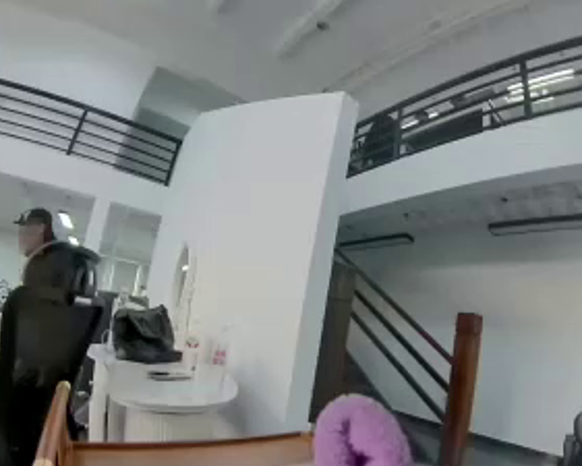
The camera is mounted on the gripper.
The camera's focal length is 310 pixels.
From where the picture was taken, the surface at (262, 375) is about 43 inches away.
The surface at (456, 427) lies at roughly 59 inches from the camera.
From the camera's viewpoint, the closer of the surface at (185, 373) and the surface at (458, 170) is the surface at (185, 373).
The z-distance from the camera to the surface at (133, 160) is 166 inches.
